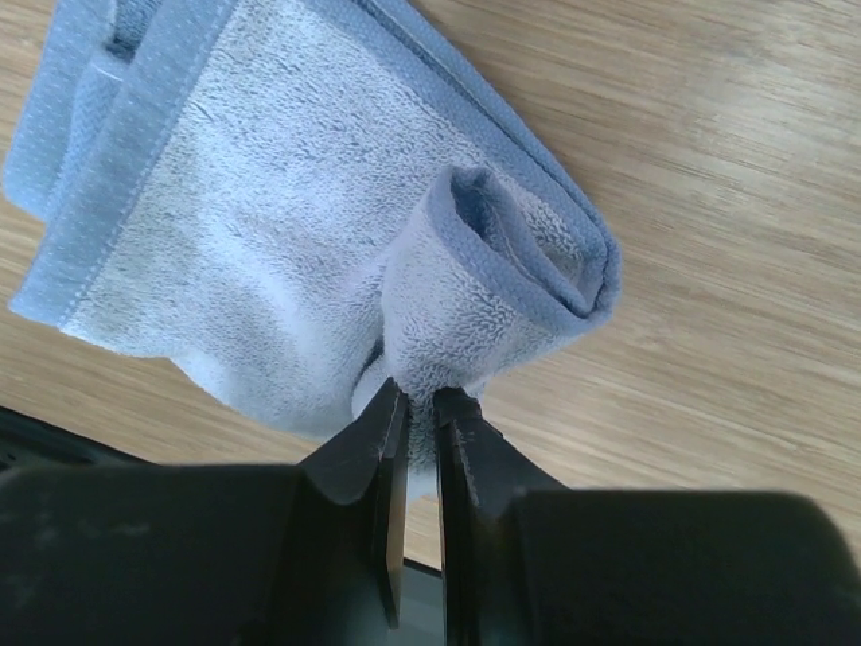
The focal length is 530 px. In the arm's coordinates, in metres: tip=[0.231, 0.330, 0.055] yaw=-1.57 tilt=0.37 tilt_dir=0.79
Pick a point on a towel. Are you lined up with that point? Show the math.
Towel: at (293, 205)
Going straight down, the gripper lands at: (422, 385)
Error right in the image ≈ -0.047 m
Error up in the image ≈ 0.039 m
Image right, in the arm's axes = (cos(yaw), sin(yaw)) = (cos(-1.57), sin(-1.57)) = (0.001, -1.000)
Image up, in the arm's axes = (-sin(yaw), cos(yaw)) = (1.000, 0.001)
Move = error right · image right + error up · image up = -0.047 · (0.001, -1.000) + 0.039 · (1.000, 0.001) = (0.039, 0.047) m
New position = tip + move = (0.231, 0.330) + (0.039, 0.047) = (0.270, 0.377) m
Distance to move = √(0.039² + 0.047²) = 0.061 m
Lined up (within 0.02 m)? 0.061 ≥ 0.02, so no
